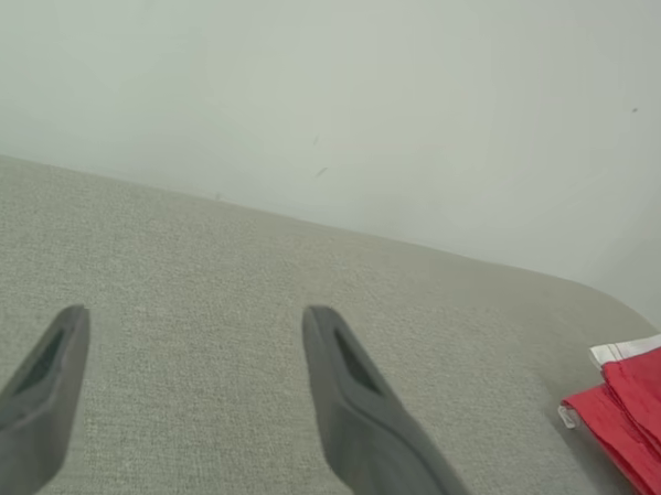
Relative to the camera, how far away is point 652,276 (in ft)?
3.345

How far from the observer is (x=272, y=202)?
0.688 meters

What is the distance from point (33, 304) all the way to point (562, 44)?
0.668 metres

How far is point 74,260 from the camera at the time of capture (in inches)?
11.92

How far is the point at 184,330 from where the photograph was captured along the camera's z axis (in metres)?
0.298

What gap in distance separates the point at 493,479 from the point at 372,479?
28.6 centimetres

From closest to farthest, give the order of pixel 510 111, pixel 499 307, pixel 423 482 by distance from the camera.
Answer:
pixel 423 482 → pixel 499 307 → pixel 510 111

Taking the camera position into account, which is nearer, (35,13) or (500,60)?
(35,13)

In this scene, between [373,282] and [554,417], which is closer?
[554,417]

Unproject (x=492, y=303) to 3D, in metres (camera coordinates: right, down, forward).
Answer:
(0.142, 0.052, 0.534)

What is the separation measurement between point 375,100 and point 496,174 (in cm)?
21.9

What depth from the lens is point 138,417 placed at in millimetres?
236

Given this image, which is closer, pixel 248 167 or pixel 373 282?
pixel 373 282

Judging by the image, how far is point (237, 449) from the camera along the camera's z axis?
25.1 centimetres

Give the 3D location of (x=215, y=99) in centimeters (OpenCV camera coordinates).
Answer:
(-12.5, -16.4, 58.7)

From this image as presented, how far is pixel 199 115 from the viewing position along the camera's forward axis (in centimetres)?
58.9

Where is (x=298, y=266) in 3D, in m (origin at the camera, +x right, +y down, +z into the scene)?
(-0.025, 0.015, 0.425)

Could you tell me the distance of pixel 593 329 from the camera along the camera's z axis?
1.995 feet

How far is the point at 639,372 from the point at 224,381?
29.9 centimetres

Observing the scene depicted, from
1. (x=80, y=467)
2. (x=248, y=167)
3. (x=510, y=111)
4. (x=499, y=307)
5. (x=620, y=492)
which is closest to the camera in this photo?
(x=80, y=467)

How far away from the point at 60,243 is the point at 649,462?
14.98 inches

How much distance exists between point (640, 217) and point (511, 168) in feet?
0.868

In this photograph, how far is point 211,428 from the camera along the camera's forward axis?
25.2cm
